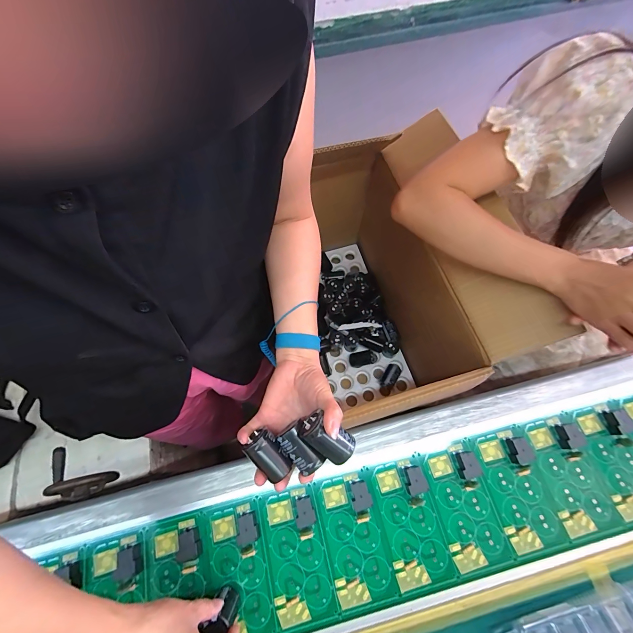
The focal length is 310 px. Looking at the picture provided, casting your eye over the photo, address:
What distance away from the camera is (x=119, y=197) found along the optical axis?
0.623 feet

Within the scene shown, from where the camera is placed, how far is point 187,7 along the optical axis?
165 mm

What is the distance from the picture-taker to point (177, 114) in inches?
7.56

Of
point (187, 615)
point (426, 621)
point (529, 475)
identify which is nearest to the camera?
point (187, 615)

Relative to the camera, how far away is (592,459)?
17.35 inches

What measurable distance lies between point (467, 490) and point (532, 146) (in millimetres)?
460

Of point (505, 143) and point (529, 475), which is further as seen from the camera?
point (529, 475)

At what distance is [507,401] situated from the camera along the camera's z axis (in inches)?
18.51

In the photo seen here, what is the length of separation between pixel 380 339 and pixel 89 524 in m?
0.609

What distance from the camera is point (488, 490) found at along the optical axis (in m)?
0.433

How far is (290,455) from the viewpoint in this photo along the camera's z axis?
0.333 m

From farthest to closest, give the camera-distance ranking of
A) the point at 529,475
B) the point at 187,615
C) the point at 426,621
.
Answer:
the point at 529,475 → the point at 426,621 → the point at 187,615

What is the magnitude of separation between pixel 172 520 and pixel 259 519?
0.123 meters

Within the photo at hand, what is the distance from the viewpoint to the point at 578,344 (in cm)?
63.0

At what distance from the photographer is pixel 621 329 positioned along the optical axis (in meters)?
0.329

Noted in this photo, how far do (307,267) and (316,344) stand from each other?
101mm

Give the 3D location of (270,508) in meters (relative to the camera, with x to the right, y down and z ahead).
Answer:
(-0.065, 0.271, 0.435)

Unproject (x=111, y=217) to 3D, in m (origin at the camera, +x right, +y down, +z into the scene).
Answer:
(-0.127, -0.061, 0.192)

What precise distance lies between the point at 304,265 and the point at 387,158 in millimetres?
332

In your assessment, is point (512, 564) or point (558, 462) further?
point (558, 462)

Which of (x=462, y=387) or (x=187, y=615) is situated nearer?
(x=187, y=615)

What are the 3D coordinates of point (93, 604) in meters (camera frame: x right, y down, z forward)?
(-0.200, 0.258, 0.276)

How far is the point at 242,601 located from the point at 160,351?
1.134 ft
